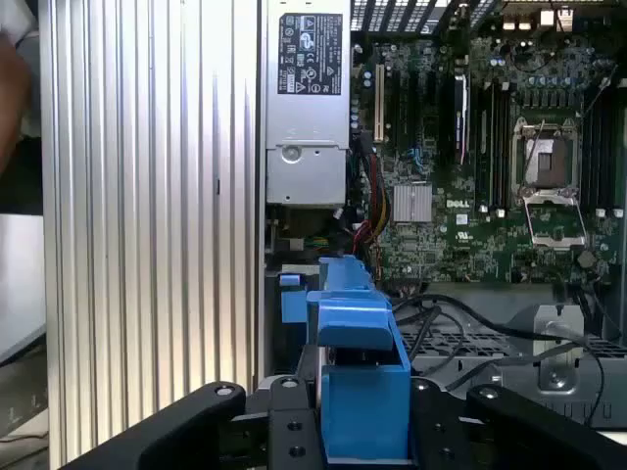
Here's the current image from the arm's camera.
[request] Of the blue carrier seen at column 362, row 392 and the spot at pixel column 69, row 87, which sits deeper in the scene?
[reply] spot at pixel column 69, row 87
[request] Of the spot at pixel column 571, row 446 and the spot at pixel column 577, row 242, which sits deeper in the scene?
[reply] spot at pixel column 577, row 242
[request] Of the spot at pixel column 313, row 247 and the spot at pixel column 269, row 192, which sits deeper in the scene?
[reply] spot at pixel column 313, row 247
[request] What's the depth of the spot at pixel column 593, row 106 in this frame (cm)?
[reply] 44.2
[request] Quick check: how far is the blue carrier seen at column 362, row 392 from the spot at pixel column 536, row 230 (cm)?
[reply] 43.0
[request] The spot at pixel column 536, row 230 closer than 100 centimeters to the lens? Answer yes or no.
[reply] Yes
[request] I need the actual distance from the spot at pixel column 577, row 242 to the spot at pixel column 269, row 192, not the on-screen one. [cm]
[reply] 34.7
